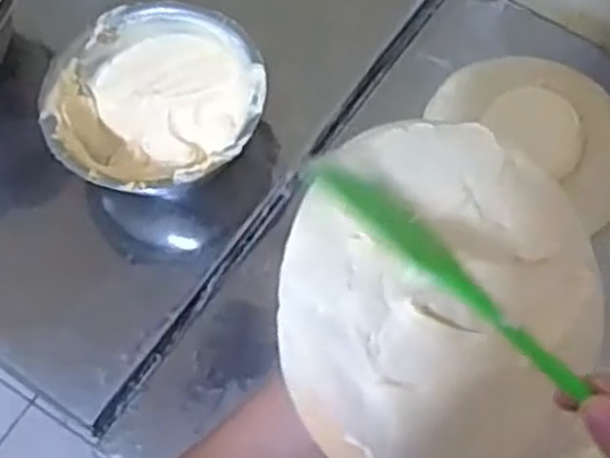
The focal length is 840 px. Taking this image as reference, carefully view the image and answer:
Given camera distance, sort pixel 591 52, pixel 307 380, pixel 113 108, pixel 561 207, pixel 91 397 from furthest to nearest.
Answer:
pixel 591 52
pixel 113 108
pixel 91 397
pixel 561 207
pixel 307 380

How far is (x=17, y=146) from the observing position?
36.36 inches

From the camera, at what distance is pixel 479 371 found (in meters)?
0.41

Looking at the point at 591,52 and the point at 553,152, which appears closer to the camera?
the point at 553,152

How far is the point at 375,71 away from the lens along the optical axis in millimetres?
837

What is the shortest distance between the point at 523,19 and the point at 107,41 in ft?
1.42

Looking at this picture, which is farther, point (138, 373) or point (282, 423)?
point (138, 373)

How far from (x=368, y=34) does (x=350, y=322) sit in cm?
52.0

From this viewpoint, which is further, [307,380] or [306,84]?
[306,84]

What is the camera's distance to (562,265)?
0.45 metres

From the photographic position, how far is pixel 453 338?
40.3cm

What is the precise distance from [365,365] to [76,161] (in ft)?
1.36

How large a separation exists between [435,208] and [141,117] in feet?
1.47

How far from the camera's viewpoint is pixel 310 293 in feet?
1.25

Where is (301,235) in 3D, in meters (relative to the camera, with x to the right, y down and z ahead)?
(-0.001, 0.003, 0.386)

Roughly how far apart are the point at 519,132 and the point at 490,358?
1.347ft

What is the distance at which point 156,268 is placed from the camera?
77.7cm

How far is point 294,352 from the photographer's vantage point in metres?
0.38

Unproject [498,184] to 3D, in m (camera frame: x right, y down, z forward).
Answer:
(0.103, -0.024, 0.441)

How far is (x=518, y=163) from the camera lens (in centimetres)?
45.7

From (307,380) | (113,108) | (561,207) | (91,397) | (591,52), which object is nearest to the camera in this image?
(307,380)

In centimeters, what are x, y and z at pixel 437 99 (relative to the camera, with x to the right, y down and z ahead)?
(12.9, -12.5, 80.2)

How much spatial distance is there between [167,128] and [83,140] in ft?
0.26
